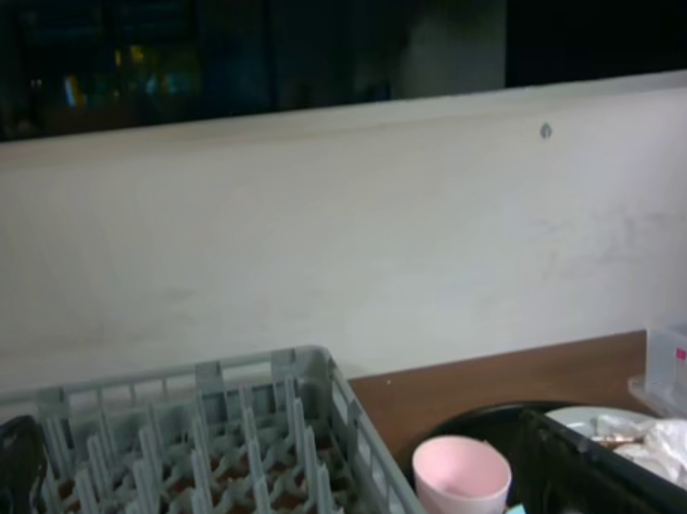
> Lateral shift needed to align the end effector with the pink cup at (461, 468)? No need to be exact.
I need to move sideways to line up with the pink cup at (461, 468), and the move is 160 mm to the right.
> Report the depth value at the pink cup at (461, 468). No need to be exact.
The pink cup at (461, 468) appears at a camera distance of 428 mm.
